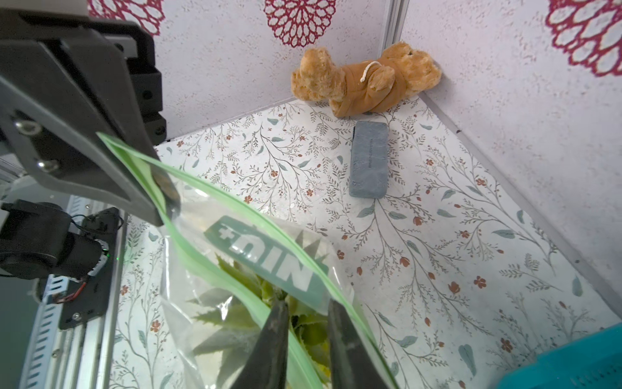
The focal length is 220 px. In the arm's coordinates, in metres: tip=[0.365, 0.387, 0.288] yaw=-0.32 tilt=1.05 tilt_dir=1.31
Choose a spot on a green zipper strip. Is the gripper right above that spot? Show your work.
Green zipper strip: pixel (132, 158)
Where the gripper would land: (326, 335)
Gap right in the picture ≈ -0.069 m
Gap up in the picture ≈ 0.048 m
Picture right, in the arm's axes = (cos(yaw), sin(yaw)) = (cos(-0.32), sin(-0.32)) = (0.949, -0.315)
Picture up, in the arm's axes = (-sin(yaw), cos(yaw)) = (0.315, 0.949)
Move = gap right × picture right + gap up × picture up = -0.069 × (0.949, -0.315) + 0.048 × (0.315, 0.949) = (-0.050, 0.067) m
Goal = tip + move = (0.365, 0.387) + (-0.050, 0.067) = (0.315, 0.454) m
Length of the move = √((-0.050)² + 0.067²) = 0.084 m
Lined up (within 0.02 m)? 0.084 ≥ 0.02, so no
